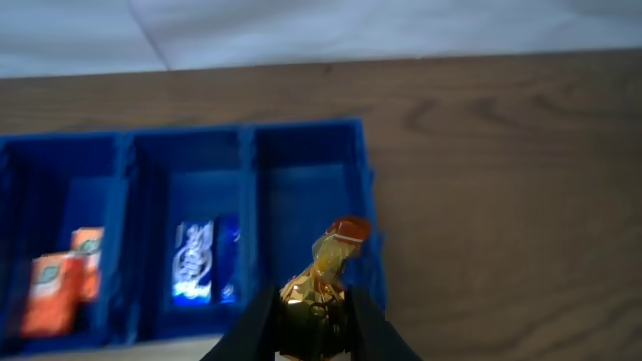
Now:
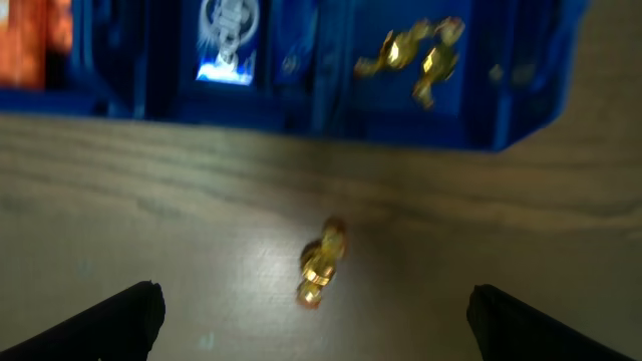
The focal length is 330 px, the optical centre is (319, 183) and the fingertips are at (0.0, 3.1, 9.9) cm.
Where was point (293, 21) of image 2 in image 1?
[229, 263]
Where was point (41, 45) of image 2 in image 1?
[74, 300]
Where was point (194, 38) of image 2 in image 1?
[169, 279]
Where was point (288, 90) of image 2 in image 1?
[231, 303]
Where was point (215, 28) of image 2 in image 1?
[183, 271]
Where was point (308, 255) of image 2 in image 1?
out of view
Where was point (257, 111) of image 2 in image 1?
[212, 321]
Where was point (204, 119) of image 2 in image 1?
[177, 333]
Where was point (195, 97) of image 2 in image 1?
[171, 318]
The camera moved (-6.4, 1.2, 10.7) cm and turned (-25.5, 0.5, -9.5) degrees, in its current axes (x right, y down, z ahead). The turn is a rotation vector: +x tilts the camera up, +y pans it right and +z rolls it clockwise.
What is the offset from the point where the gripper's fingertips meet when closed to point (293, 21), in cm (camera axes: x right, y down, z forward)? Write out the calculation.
Match in image 1: (229, 263)
Lens distortion: small
With the camera's turn undone = (229, 263) rotated by (25.5, -0.5, 9.5) degrees = (226, 98)
Shift in y = 98 - 21 = 77 px
Pixels from centre = 98 - 183 = -85 px
Depth = (focal length * move down - pixels from centre * move ahead) / shift = (330 * 1.2 - (-85) * 10.7) / 77 = (396 - (-909.5)) / 77 = 1305.5 / 77 = 17.0 cm
Right of the camera = (x - centre x) * depth / focal length = (293 - 319) * 17.0 / 330 = -1.3 cm
Down from the camera = (y - centre y) * depth / focal length = (21 - 183) * 17.0 / 330 = -8.3 cm
Offset = (right, down, depth) - fingertips = (-1.3, -8.3, 17.0) - (0.0, 3.1, 9.9) = (-1.3, -11.4, 7.1) cm
Is that point where the fingertips would close? no
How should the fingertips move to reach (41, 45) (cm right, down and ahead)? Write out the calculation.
Match in image 1: (74, 300)
Lens distortion: too large to triangulate
Depth by eye ≈ 17.2 cm
Right of the camera ≈ -14.6 cm
Down from the camera ≈ -7.3 cm
Offset = (right, down, depth) - fingertips = (-14.6, -7.3, 17.2) - (0.0, 3.1, 9.9) = (-14.6, -10.4, 7.3) cm
Is that point where the fingertips would close? no
